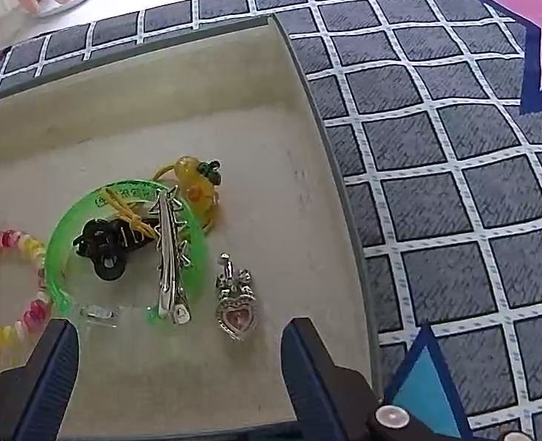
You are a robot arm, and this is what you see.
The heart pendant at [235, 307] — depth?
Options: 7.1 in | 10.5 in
7.1 in
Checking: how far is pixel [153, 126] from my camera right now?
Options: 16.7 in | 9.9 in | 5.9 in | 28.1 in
9.9 in
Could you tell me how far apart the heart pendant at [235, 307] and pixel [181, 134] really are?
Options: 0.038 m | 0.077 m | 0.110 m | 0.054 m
0.110 m
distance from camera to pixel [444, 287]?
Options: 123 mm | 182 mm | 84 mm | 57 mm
182 mm
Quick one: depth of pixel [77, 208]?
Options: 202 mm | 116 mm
202 mm
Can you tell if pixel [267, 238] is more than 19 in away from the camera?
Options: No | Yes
No
